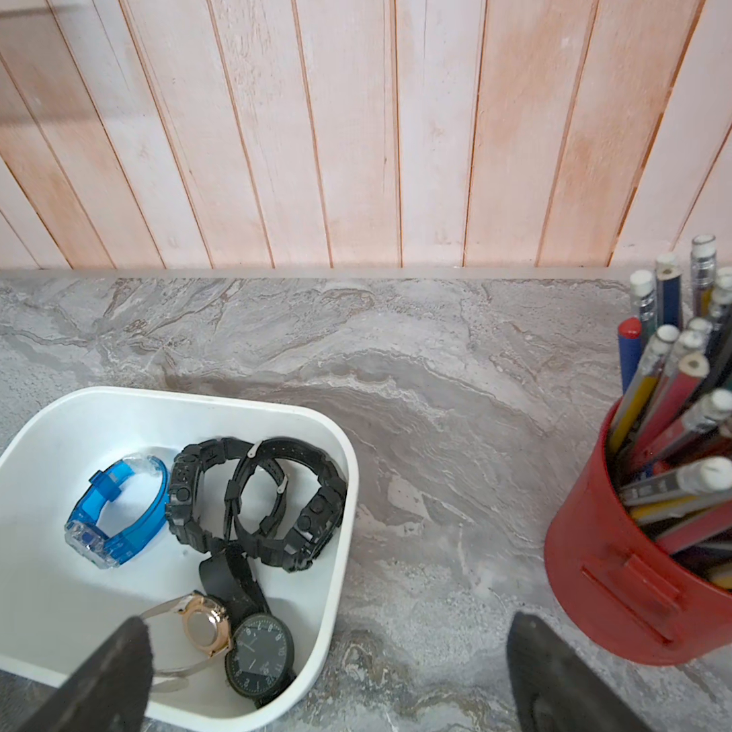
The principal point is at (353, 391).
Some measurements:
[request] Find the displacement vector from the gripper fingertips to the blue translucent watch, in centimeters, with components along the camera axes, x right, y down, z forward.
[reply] (-15.0, 5.0, 20.2)
